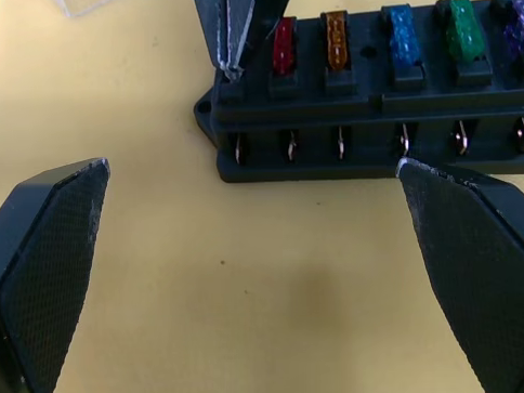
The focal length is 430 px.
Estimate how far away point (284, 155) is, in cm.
13.0
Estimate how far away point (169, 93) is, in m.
0.156
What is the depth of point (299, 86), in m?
0.114
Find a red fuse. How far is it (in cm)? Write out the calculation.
Pixel: (337, 41)
Edges: (335, 12), (339, 69)
Size in the image = √((339 - 335)² + (69 - 12)²) = 57 px
Real size ≈ 1.6 cm
Distance from the camera = focal length × real size / size in the image = 430 × 1.6 / 57 = 12.1 cm
